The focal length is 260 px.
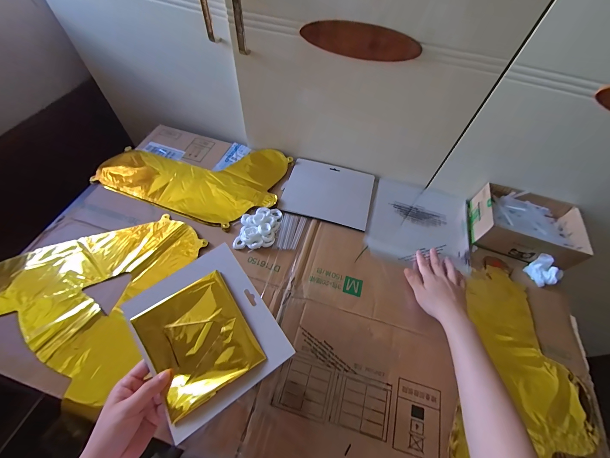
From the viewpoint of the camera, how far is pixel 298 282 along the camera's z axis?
0.486 m

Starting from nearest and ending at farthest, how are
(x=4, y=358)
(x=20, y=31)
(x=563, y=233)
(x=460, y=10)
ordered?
(x=4, y=358) < (x=563, y=233) < (x=20, y=31) < (x=460, y=10)

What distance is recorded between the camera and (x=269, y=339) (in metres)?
0.350

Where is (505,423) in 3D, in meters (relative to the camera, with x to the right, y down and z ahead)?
(0.235, 0.228, 0.309)

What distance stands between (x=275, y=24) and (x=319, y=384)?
614mm

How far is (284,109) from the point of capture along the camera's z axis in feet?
1.977

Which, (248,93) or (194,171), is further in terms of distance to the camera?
(194,171)

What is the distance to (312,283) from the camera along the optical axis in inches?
19.18

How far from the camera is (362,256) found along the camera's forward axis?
524mm

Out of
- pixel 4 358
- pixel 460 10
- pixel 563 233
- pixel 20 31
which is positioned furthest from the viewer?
pixel 460 10

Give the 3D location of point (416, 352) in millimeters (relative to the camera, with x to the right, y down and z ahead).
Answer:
(185, 204, 438)

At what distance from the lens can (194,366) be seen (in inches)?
13.33

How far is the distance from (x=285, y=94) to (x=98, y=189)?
0.461 m

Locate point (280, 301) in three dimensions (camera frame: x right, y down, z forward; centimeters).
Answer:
(-4.3, 12.9, 46.6)

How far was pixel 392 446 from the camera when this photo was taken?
37.5 centimetres

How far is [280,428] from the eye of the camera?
379 millimetres

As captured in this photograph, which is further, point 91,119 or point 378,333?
point 91,119

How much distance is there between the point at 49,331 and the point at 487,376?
0.653 metres

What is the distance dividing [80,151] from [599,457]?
141.2 centimetres

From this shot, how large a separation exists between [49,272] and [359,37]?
661 millimetres

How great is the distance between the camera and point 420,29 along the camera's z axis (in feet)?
2.985

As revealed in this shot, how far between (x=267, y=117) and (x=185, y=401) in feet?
1.792

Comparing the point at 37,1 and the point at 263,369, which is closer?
the point at 263,369
